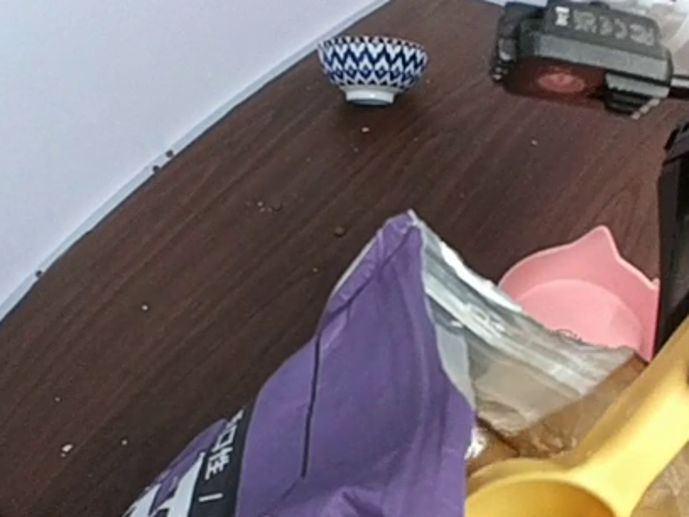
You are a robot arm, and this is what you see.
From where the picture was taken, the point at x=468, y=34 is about 68 cm away.
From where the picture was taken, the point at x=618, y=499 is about 14 cm away.
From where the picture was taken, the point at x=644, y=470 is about 14 cm away.
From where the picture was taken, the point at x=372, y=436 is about 12 cm away.
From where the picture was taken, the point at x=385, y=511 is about 9 cm away.
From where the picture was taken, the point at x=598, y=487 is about 14 cm away.
